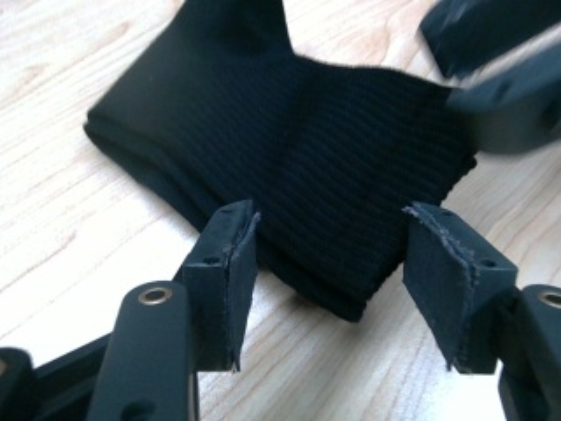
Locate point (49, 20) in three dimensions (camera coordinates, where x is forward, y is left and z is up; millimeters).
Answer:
(206, 123, 101)

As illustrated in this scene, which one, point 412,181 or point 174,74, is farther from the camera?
point 174,74

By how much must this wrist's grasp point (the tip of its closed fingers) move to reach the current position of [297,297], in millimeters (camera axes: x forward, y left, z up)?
(14, 8, -21)

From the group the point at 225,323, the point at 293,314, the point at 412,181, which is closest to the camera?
the point at 225,323

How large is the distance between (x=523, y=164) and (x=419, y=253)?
102mm

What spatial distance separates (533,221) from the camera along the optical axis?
141 mm

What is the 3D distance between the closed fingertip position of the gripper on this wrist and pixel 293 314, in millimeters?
30

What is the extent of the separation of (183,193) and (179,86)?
42 millimetres

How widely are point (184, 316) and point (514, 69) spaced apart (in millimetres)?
85

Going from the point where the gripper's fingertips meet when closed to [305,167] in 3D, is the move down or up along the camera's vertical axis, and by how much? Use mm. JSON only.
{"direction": "up", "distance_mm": 20}

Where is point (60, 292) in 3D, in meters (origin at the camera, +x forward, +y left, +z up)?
(0.128, 0.073, -0.027)

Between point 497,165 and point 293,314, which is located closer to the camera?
point 293,314

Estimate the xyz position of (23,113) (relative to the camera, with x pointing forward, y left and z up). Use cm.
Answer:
(17.0, 11.2, 4.3)

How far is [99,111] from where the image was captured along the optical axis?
0.137 m

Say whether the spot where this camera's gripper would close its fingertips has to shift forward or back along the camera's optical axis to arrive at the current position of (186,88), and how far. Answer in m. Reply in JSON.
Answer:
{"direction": "forward", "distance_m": 0.026}

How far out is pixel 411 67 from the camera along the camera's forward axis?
18.8 cm

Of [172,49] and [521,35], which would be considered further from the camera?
[172,49]

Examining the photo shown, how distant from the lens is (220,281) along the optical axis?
7.0 centimetres

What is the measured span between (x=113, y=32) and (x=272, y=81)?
109 millimetres

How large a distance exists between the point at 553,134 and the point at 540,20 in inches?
1.68

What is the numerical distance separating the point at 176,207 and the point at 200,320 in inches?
2.97

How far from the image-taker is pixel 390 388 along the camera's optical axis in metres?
0.113

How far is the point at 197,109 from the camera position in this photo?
0.440 ft

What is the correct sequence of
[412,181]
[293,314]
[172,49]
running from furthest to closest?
[172,49]
[293,314]
[412,181]

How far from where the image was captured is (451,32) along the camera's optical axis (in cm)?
10.8

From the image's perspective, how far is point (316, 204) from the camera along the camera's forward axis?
0.105 meters

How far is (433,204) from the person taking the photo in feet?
0.323
